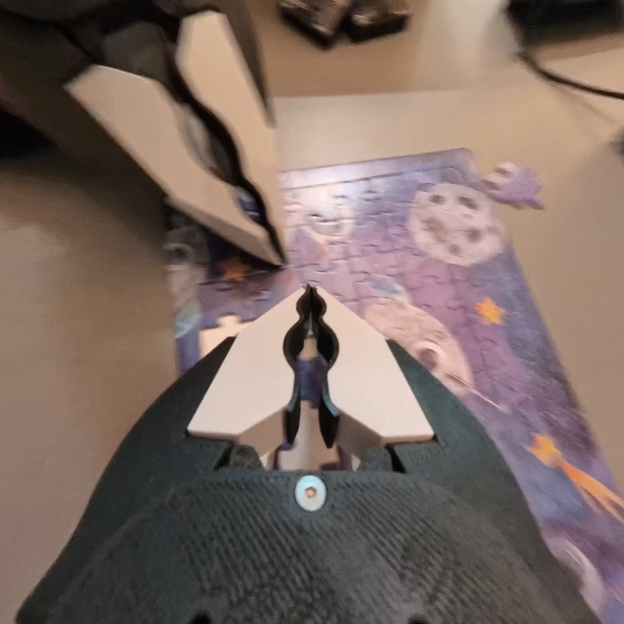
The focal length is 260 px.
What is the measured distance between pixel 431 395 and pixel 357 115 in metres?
0.206

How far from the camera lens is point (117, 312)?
150mm

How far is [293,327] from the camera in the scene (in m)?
0.100

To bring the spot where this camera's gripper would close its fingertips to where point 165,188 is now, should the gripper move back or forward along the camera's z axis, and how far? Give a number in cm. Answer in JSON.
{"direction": "back", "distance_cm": 4.3}

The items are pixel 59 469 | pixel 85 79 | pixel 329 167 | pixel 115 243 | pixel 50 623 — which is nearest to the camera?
pixel 50 623

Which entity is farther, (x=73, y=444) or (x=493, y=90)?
(x=493, y=90)

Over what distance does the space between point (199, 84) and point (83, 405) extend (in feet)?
0.533

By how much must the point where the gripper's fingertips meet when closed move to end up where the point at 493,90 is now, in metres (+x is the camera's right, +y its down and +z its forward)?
(0.143, -0.160, 0.053)

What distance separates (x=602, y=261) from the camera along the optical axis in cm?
17.2

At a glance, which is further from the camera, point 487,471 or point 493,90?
point 493,90

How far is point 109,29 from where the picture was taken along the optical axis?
0.306ft

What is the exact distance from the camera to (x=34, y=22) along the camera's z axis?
0.263ft

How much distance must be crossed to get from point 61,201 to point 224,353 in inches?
6.73

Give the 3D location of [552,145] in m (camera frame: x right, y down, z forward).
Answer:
(0.180, -0.124, 0.195)

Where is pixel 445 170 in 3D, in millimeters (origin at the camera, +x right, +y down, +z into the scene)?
(94, -100, 185)

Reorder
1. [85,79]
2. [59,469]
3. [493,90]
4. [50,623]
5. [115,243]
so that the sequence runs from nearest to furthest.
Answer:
1. [50,623]
2. [85,79]
3. [59,469]
4. [115,243]
5. [493,90]

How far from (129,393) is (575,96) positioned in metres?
0.381

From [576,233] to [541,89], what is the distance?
0.128m

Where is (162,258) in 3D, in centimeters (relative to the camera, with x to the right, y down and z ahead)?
(-9.0, -3.3, 15.9)

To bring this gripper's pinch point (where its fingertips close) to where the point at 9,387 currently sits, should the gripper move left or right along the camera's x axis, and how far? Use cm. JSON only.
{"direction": "left", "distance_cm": 16.0}

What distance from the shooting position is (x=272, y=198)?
0.134 metres

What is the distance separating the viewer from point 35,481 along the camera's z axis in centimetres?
12.9

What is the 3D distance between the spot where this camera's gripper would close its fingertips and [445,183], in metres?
0.122

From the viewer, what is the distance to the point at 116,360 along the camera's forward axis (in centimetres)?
14.4

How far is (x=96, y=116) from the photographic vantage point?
93 millimetres

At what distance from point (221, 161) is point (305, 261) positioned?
0.076m
